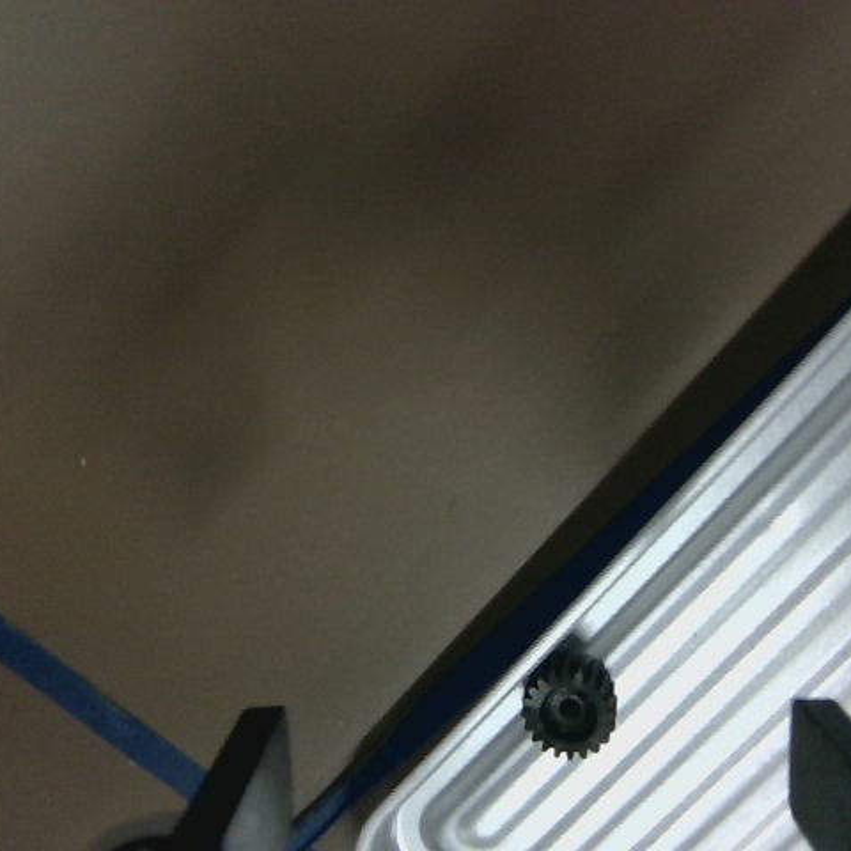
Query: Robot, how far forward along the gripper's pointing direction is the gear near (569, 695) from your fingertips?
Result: 2.8 cm
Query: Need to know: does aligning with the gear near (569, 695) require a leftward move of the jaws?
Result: no
